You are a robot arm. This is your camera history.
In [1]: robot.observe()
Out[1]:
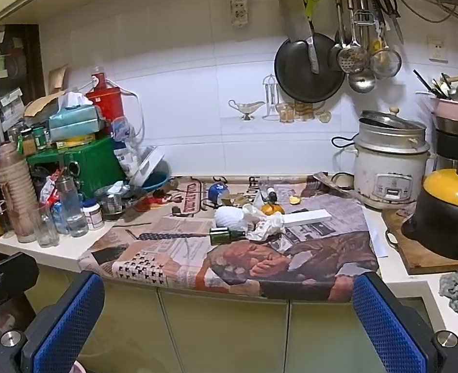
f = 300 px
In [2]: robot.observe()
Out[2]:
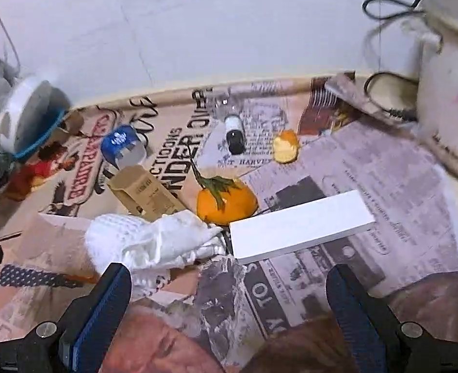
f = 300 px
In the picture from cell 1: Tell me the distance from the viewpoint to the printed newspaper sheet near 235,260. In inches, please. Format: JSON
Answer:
{"answer_in": 27.2}
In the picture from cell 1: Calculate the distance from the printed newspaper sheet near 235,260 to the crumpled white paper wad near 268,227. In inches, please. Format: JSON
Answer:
{"answer_in": 4.7}
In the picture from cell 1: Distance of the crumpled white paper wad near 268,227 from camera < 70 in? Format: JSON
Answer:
{"answer": true}
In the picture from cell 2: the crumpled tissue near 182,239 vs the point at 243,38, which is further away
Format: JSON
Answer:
{"answer": "point at 243,38"}
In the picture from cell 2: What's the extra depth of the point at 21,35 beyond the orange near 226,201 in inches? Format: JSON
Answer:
{"answer_in": 6.3}
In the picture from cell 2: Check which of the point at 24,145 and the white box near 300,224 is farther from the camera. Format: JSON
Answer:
{"answer": "point at 24,145"}
